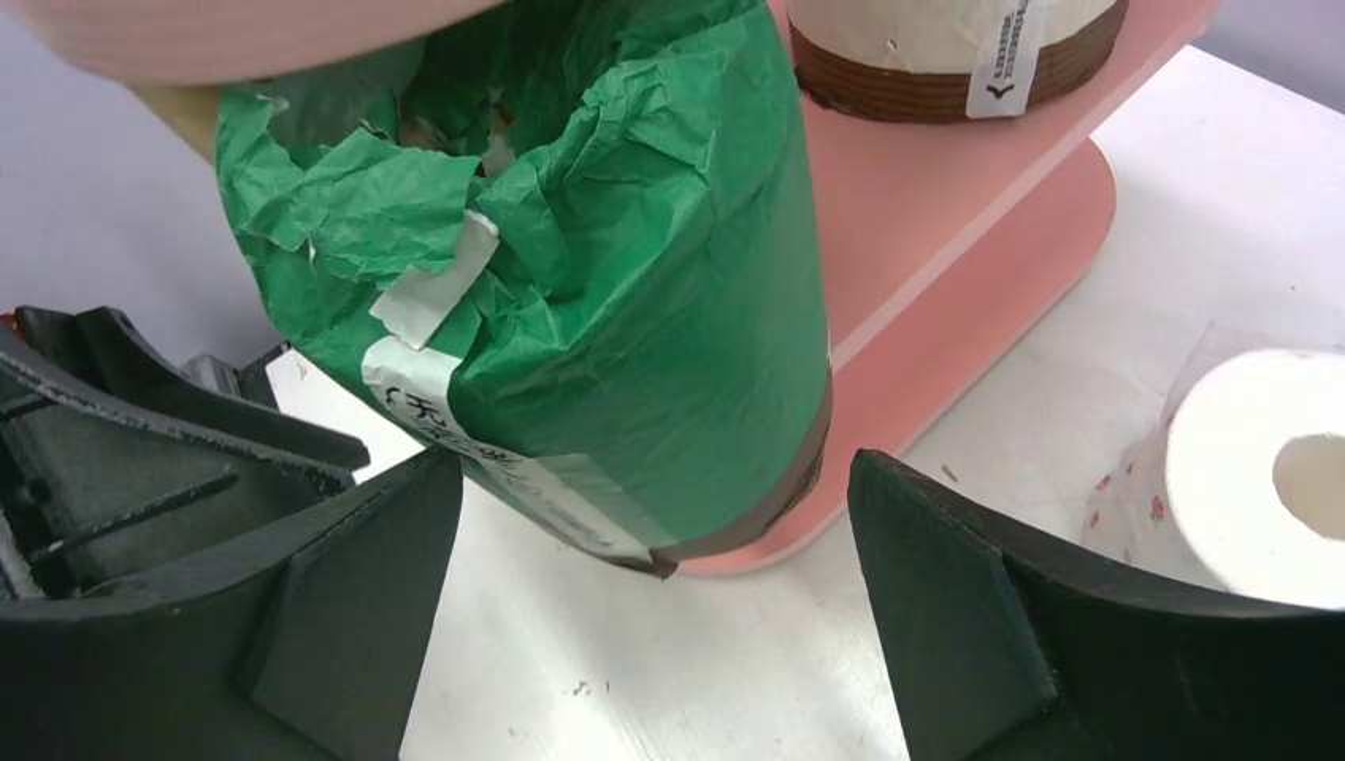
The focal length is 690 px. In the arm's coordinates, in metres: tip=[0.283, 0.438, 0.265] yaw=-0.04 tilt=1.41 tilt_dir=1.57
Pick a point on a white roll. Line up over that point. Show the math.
White roll: at (1217, 511)
Where the gripper would land: (653, 463)
Error right in the picture ≈ 0.173 m
Error up in the picture ≈ 0.023 m (measured parallel to the ground, though from here the point appears below the landing spot)
Picture right, in the arm's axes = (cos(yaw), sin(yaw)) = (cos(-0.04), sin(-0.04)) = (0.999, -0.040)
Picture up, in the arm's axes = (-sin(yaw), cos(yaw)) = (0.040, 0.999)
Move = error right · picture right + error up · picture up = 0.173 · (0.999, -0.040) + 0.023 · (0.040, 0.999) = (0.174, 0.016) m
New position = tip + move = (0.283, 0.438) + (0.174, 0.016) = (0.457, 0.454) m
Distance to move = √(0.174² + 0.016²) = 0.175 m
Lined up to begin with (within 0.02 m)? 0.175 ≥ 0.02, so no
